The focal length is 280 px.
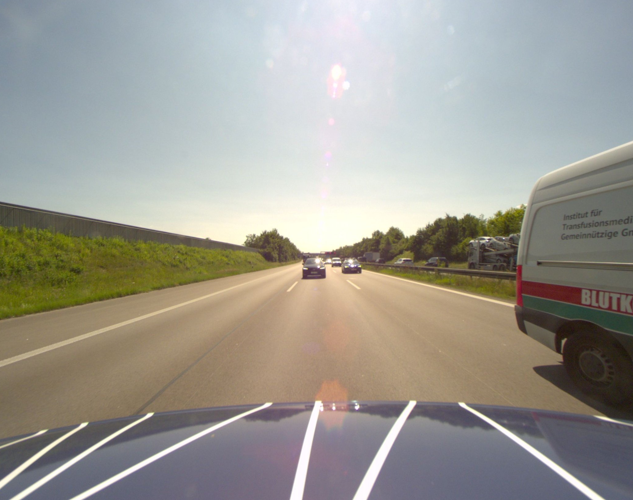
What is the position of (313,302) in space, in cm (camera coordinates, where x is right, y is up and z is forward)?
(-14, -204, 1070)

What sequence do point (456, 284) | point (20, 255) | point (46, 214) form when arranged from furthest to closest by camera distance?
point (46, 214) → point (20, 255) → point (456, 284)

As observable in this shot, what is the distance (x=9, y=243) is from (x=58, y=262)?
228 centimetres

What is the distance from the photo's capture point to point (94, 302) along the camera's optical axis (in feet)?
40.3

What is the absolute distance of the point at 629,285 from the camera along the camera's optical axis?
2488 millimetres

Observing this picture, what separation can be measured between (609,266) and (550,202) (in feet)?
3.22

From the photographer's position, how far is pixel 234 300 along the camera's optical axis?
39.0 ft

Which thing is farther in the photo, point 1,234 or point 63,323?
point 1,234

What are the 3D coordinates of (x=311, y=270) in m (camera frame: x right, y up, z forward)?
(-0.47, -1.71, 22.22)

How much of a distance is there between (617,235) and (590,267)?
41 cm

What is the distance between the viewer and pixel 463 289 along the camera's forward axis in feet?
16.8

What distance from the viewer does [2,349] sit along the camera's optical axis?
5.87 meters

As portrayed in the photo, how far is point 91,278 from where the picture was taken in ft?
57.3

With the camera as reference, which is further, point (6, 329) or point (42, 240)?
point (42, 240)

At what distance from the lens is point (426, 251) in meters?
77.2

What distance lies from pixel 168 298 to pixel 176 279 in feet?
26.7

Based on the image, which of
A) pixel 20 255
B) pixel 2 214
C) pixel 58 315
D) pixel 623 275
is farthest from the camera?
pixel 2 214

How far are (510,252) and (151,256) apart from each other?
30.1 meters

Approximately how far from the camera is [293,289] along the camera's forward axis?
15.5 meters

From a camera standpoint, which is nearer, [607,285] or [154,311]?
[607,285]

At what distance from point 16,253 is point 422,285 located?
888 inches

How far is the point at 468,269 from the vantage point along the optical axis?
16.8 feet

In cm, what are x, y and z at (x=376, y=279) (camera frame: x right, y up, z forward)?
(442, -221, 2063)
